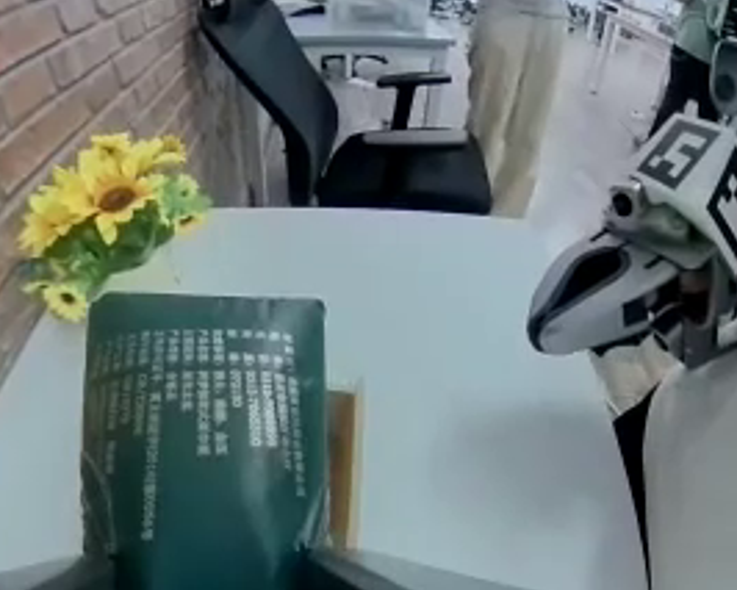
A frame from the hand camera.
what is the distance from camera to the black office chair at (314, 112) minus the distance to the surface at (306, 580) -> About 44.9 in.
How much further away from here is the surface at (522, 270) than the dark green tissue pack at (203, 447)? -> Roughly 17.3 in farther from the camera.
Estimate how far from the lens the surface at (527, 497) is. -> Maybe 12.8 in.
What's the depth to the surface at (475, 538)? -> Roughly 11.6 in from the viewpoint.
Report the point-to-point distance between the dark green tissue pack at (203, 447) and the black office chair at (314, 112). -> The distance is about 50.4 in.
Of the surface at (106, 397) and the surface at (408, 314), which is a longer way from the camera? -> That would be the surface at (408, 314).
